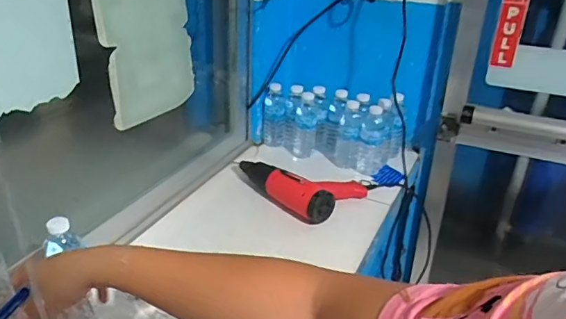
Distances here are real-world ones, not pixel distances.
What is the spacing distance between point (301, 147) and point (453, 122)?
380 mm

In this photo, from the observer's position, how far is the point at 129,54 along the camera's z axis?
32.21 inches

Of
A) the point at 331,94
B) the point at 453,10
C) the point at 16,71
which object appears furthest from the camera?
the point at 331,94

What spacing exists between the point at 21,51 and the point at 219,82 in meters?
0.69

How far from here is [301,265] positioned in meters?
0.42

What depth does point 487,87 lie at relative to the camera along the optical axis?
1.16 m

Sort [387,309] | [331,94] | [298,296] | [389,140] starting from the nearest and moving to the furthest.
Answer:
[387,309]
[298,296]
[389,140]
[331,94]

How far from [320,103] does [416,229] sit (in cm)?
49.4

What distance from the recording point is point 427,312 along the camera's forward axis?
0.30 metres

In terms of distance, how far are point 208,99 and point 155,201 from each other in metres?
0.35

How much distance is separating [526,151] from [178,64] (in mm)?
827

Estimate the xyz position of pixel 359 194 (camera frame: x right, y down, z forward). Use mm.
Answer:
(174, 79, 1098)

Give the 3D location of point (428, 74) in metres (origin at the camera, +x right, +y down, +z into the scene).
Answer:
(0.365, -0.214, 1.213)

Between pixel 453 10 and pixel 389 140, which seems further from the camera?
pixel 389 140

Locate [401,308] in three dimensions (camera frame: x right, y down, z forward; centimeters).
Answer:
(7.9, 9.9, 32.2)

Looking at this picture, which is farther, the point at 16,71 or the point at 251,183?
the point at 251,183

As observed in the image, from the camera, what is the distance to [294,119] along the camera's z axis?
1227mm

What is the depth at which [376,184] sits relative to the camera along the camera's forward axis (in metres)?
1.15

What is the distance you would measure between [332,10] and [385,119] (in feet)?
1.00

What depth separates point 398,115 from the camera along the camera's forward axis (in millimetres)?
1222

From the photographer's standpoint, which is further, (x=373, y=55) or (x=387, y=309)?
(x=373, y=55)

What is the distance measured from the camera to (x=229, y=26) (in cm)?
115.5

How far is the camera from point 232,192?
43.18 inches
